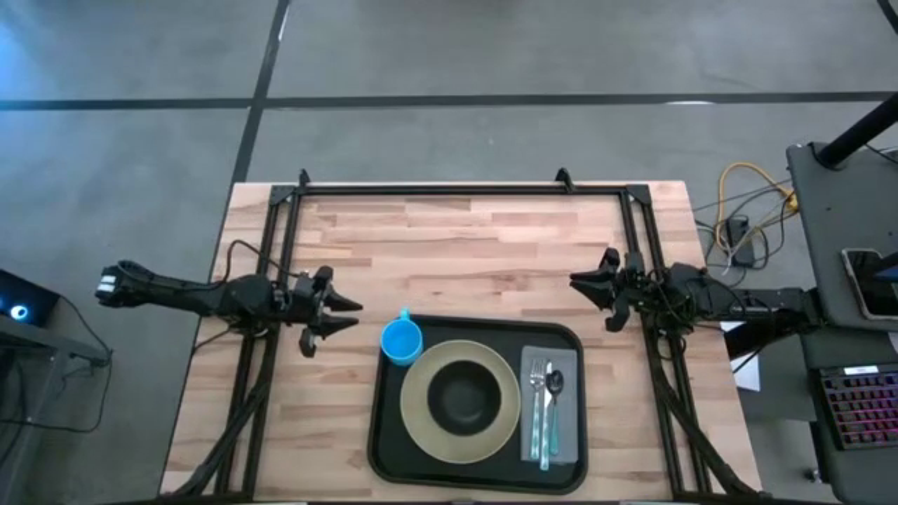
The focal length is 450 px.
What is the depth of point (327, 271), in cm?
91.1
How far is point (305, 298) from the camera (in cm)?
81.1
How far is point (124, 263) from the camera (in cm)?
85.2
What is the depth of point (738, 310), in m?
0.870
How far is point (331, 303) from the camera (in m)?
0.897
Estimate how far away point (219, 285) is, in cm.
85.7
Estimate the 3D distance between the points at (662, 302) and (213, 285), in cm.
85.6
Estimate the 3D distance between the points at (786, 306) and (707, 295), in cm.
15.0
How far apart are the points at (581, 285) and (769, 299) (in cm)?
35.9
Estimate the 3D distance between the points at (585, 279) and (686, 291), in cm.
18.3
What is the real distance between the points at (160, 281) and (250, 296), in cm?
20.7
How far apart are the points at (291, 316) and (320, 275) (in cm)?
9.9
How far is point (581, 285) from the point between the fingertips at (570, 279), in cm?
2.6
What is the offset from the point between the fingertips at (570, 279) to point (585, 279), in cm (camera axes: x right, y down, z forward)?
3.3, 0.0, 0.7
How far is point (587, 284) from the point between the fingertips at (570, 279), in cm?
3.4
